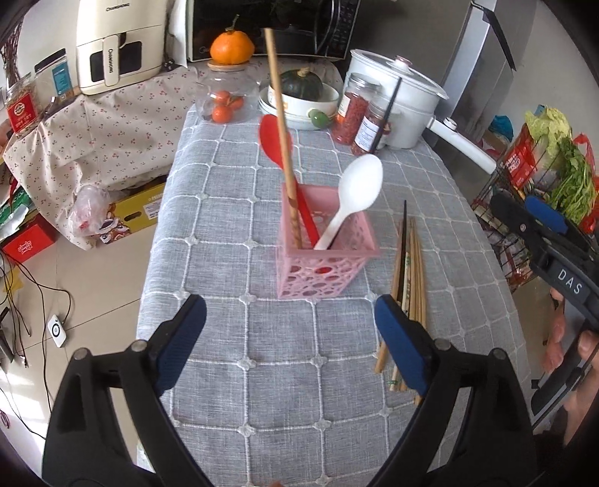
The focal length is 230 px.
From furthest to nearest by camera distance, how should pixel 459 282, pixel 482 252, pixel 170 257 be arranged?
pixel 482 252 > pixel 459 282 > pixel 170 257

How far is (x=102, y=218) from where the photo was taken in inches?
16.05

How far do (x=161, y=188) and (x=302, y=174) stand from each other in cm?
41.0

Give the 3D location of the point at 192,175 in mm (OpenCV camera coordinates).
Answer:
(-147, -91, 320)

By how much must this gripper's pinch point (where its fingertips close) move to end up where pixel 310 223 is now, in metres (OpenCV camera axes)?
(0.020, -0.046, 0.083)

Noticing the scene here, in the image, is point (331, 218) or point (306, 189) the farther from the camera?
point (331, 218)

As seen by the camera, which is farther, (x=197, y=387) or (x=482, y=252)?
(x=482, y=252)

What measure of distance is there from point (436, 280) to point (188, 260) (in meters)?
0.336

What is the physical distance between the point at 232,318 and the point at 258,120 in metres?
0.390

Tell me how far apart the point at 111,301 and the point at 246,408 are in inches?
21.15

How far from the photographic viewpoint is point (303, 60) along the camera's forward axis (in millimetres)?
521

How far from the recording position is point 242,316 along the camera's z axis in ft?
0.734

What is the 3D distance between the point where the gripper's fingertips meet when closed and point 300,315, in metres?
0.115

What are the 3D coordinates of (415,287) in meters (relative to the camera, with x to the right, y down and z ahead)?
(0.165, 0.068, 0.265)

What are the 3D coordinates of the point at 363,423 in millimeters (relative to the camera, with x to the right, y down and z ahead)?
(76, 192, 168)

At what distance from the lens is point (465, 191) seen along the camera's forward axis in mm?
1076

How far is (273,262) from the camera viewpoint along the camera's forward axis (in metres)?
0.267

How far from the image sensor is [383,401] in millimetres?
183

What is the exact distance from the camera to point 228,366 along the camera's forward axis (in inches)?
7.51

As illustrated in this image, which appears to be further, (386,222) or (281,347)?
(386,222)

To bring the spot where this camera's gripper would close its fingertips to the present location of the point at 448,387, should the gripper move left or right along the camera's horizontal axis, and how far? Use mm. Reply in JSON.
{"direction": "right", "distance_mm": 49}

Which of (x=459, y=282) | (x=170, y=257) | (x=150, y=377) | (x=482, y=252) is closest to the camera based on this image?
(x=150, y=377)

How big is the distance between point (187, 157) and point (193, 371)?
31.8 centimetres

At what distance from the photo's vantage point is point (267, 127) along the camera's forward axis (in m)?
0.171

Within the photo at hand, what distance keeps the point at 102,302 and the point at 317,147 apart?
670mm

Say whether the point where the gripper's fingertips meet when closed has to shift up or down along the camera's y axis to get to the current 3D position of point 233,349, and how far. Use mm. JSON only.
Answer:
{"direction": "down", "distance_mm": 77}

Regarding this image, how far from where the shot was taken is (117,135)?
1.317 feet
